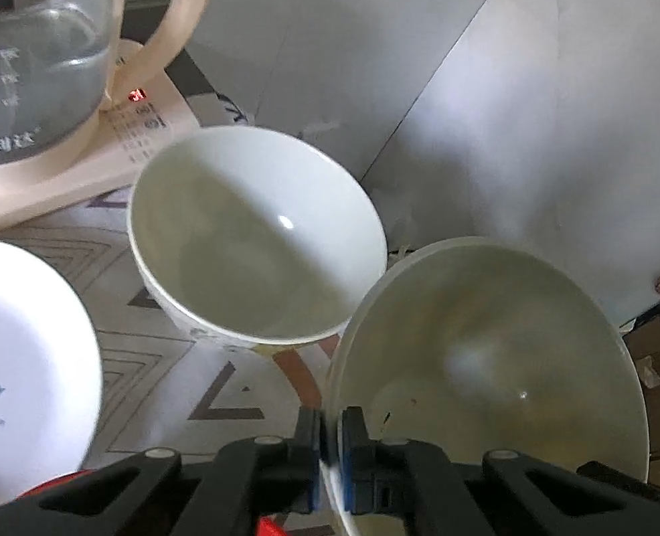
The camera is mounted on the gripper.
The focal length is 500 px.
Q1. Which object has the greater depth, point column 444, row 502 or point column 57, row 8? Answer in JSON.
A1. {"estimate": "point column 57, row 8"}

Q2. Which object has the greater depth, point column 636, row 260 or point column 511, row 204? Answer in JSON.
A2. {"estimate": "point column 511, row 204"}

Q3. Which object has the greater depth, point column 607, row 192 or point column 116, row 26? Answer in JSON.
A3. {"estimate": "point column 607, row 192"}

Q4. Estimate the distance between the camera and point column 351, row 455. Report lengths in cm. Answer in JSON.
A4. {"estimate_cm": 11}

Q5. In three-dimensional space, how far apart are point column 511, row 204 and point column 116, row 26, in cm? Answer in JSON.
A5. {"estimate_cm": 78}

